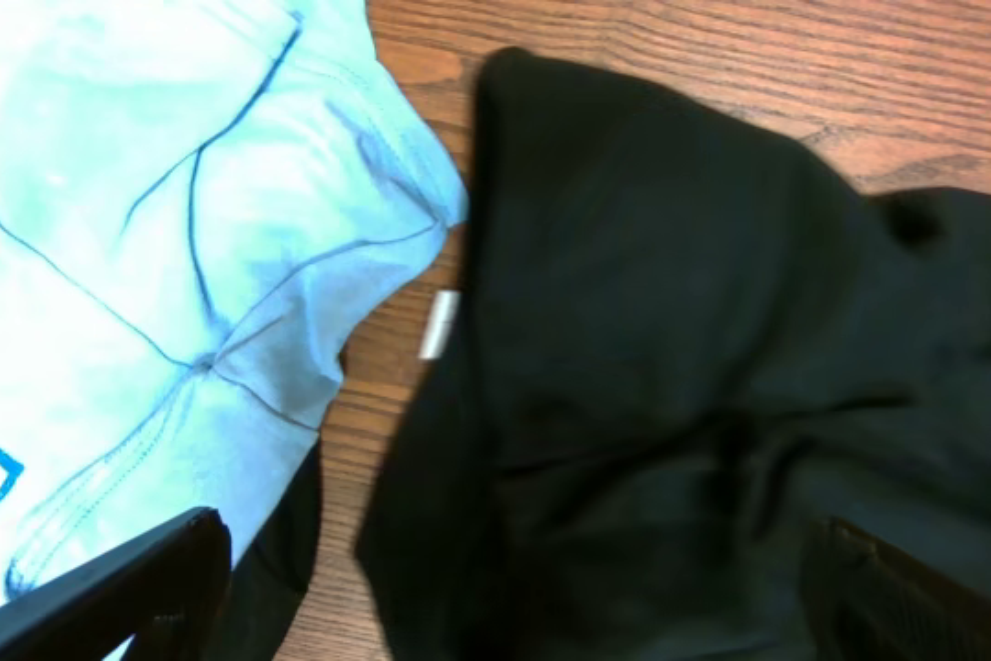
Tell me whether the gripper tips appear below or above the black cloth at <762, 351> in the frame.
In the frame, the gripper tips are below the black cloth at <762, 351>.

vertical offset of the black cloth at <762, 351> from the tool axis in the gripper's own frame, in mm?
Go 30 millimeters down.

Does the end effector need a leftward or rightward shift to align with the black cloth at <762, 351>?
Right.

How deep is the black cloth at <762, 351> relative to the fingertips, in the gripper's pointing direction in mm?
Something like 121 millimeters.

